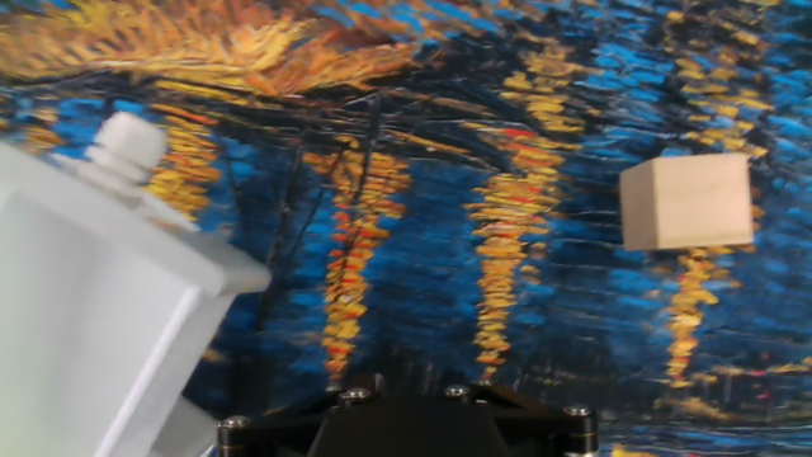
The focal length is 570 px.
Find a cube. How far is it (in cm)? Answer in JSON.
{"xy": [683, 192], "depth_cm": 37.7}
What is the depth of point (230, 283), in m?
0.257
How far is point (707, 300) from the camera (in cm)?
43.3
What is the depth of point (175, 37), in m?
0.442
